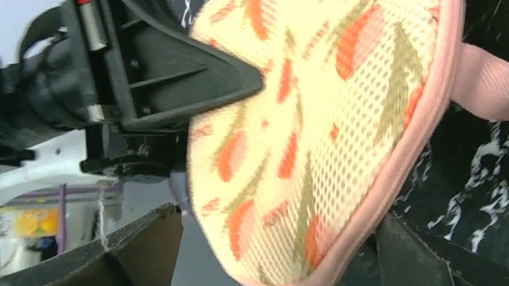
Please find the distance between the bag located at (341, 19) and the gripper's fingertips. I need it in inches. -> 3.3 inches.
